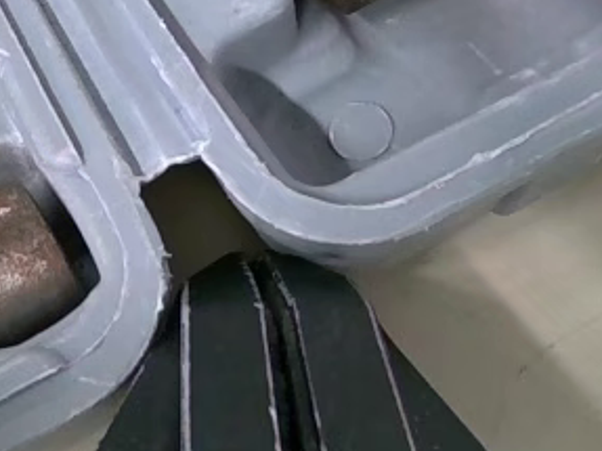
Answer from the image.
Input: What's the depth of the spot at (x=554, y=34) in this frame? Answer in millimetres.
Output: 109 millimetres.
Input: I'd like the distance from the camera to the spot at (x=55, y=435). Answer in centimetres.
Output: I'd say 7.9 centimetres.
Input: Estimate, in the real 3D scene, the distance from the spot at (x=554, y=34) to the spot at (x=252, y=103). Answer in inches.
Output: The distance is about 1.6 inches.
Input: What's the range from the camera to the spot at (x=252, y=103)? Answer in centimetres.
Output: Its depth is about 10.3 centimetres.
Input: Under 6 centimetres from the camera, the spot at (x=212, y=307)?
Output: Nope.
